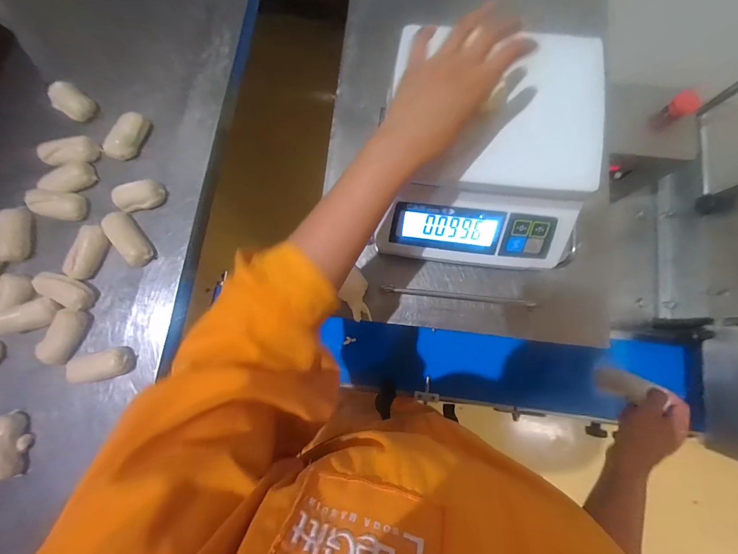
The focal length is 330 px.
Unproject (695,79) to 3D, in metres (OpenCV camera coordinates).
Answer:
(0.796, -0.481, 0.809)

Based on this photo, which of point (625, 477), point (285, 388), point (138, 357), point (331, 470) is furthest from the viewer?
point (138, 357)

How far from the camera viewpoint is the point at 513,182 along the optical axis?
15.37 inches

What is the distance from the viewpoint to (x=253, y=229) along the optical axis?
787mm

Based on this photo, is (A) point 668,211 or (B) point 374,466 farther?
(A) point 668,211

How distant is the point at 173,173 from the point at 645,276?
0.94 meters

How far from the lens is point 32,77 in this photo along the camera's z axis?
0.67m

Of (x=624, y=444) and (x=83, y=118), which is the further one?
(x=83, y=118)

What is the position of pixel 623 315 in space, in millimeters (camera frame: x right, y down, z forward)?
(529, 81, 688)

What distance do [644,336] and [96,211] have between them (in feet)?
3.45

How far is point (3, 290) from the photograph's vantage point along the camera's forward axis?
1.689ft

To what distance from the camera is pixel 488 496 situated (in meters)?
0.21

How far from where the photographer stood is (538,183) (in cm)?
38.0

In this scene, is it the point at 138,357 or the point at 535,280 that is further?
the point at 138,357

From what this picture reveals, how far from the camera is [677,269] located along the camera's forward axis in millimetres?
670

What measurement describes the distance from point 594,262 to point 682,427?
36.5 centimetres

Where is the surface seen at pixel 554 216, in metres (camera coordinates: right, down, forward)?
(0.222, -0.072, 0.396)

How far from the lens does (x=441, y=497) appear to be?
199 millimetres

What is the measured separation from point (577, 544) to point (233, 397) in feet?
0.79

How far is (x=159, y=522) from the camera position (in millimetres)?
155

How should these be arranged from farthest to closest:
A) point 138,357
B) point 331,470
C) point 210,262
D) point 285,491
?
point 210,262, point 138,357, point 331,470, point 285,491

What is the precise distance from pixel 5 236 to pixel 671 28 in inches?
57.27

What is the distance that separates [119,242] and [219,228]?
192 mm
